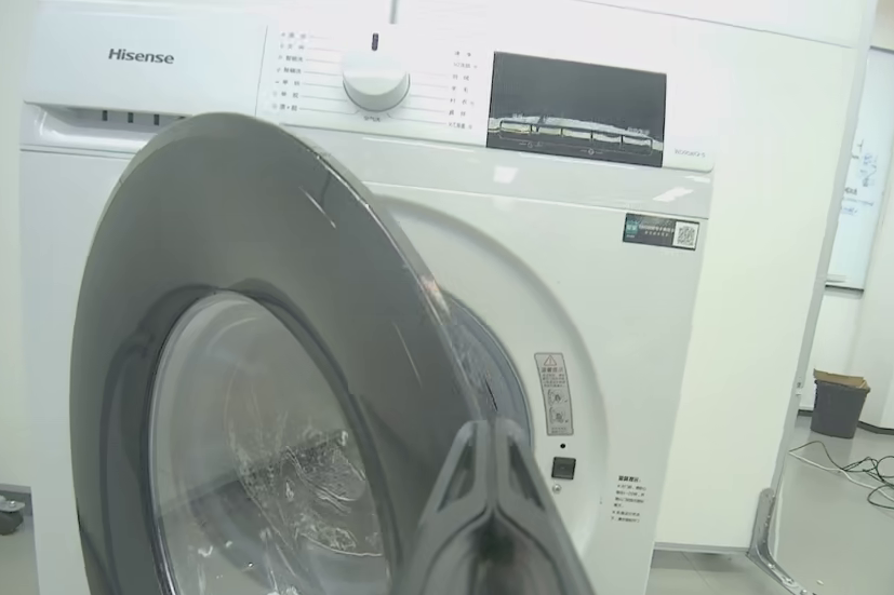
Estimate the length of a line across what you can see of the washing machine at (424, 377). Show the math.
True size ~ 57.7 cm
Edge pixels: (28, 377), (682, 377)
Apparent size = 682 - 28 = 654 px
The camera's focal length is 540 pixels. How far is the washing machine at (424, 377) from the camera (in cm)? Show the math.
Distance from the camera = focal length * true size / apparent size = 540 * 57.7 / 654 = 47.6 cm
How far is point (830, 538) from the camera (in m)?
1.564
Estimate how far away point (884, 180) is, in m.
2.967
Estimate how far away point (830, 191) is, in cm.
111.0
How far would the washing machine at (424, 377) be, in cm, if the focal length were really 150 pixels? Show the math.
Distance from the camera = focal length * true size / apparent size = 150 * 57.7 / 654 = 13.2 cm
